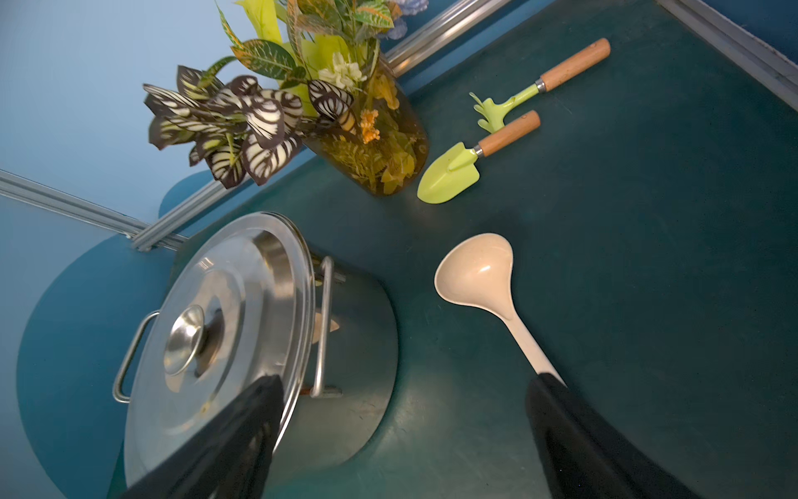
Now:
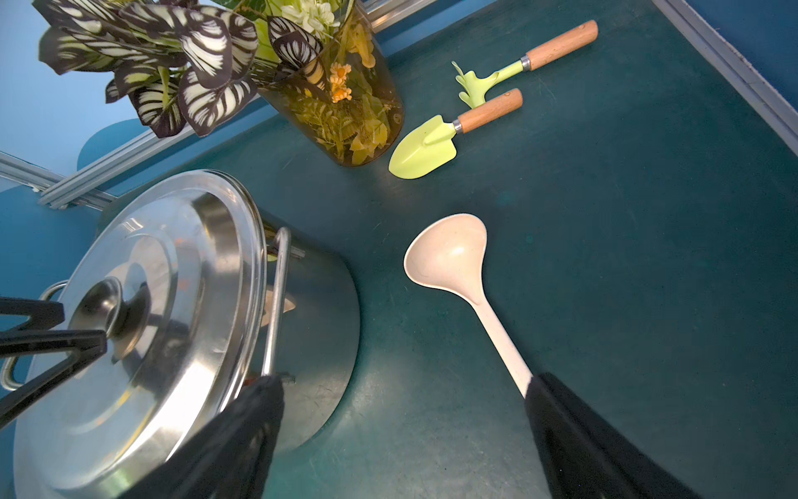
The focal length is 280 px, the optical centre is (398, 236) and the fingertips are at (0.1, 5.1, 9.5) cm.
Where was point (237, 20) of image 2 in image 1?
[287, 95]
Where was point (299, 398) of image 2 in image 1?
[345, 411]
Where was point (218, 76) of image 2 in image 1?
[273, 139]
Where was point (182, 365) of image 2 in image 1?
[251, 377]
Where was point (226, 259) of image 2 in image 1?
[282, 286]
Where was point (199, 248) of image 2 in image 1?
[261, 278]
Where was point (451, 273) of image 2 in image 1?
[480, 291]
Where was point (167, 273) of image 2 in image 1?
[237, 300]
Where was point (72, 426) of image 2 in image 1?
[168, 428]
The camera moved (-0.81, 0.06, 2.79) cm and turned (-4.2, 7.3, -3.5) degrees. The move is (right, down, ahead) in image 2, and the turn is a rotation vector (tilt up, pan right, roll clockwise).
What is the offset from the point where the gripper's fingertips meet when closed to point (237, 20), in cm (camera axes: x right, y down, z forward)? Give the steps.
In image 1: (287, 95)
Lens distortion: small
Without the rotation = (287, 95) rotated by (4.2, -7.3, 3.5) degrees = (248, 50)
Parallax in y = 50 - 20 = 30 px
Pixels from centre = 50 - 236 = -186 px
Depth = (focal length * move down - pixels from centre * move ahead) / parallax = (280 * 0.06 - (-186) * 2.79) / 30 = (16.8 - (-518.94)) / 30 = 535.74 / 30 = 17.9 cm
Right of the camera ≈ -10.4 cm
Down from the camera ≈ -12.9 cm
From the fingertips = (right, down, depth) - fingertips = (-10.4, -12.9, 17.9) - (0.1, 5.1, 9.5) = (-10.5, -18.0, 8.4) cm
Between the fingers? no
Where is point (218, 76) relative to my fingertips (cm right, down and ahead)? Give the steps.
In image 1: (273, 139)
Lens distortion: small, but non-square pixels can throw off triangulation
Depth by eye ≈ 19.0 cm
Right of the camera ≈ -12.3 cm
Down from the camera ≈ -10.1 cm
From the fingertips = (right, down, depth) - fingertips = (-12.3, -10.1, 19.0) - (0.1, 5.1, 9.5) = (-12.4, -15.2, 9.5) cm
Between the fingers? no
